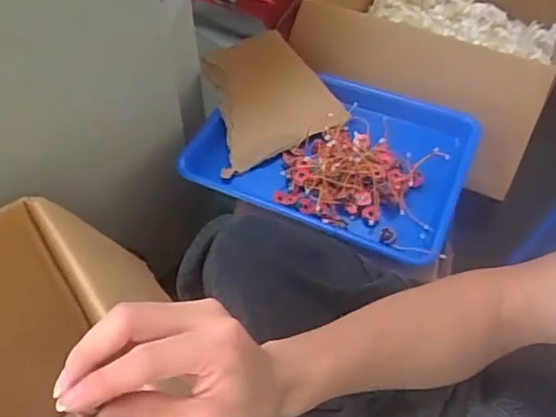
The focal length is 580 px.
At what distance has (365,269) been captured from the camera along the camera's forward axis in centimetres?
49.6

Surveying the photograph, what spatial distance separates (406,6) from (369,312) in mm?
1030

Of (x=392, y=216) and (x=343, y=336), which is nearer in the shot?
(x=343, y=336)

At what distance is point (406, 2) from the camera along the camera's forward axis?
1.299 metres

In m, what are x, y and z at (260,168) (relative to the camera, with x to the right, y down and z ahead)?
(-0.022, -0.051, 0.739)

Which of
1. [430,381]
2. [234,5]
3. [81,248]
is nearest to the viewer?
[430,381]

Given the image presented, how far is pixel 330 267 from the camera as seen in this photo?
0.486 metres

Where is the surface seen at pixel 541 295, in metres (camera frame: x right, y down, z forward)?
(0.204, 0.067, 0.446)

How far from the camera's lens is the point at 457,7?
130.8 cm

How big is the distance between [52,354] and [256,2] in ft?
3.106

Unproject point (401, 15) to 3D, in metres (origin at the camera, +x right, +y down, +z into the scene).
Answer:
(0.273, -0.427, 1.270)

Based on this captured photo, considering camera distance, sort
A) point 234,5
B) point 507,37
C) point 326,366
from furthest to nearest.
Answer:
1. point 234,5
2. point 507,37
3. point 326,366

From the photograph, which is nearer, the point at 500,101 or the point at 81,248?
the point at 81,248

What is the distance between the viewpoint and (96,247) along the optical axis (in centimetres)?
63.6

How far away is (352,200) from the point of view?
696 millimetres

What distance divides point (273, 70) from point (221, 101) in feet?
0.320

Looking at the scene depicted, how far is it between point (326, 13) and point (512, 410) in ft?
2.058

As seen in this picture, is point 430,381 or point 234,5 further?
point 234,5

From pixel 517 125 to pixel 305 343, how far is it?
0.561 m

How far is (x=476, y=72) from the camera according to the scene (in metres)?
0.795

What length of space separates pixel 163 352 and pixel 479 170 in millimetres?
655

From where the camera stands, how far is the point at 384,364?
0.403 m

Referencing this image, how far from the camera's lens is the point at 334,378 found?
0.373 meters
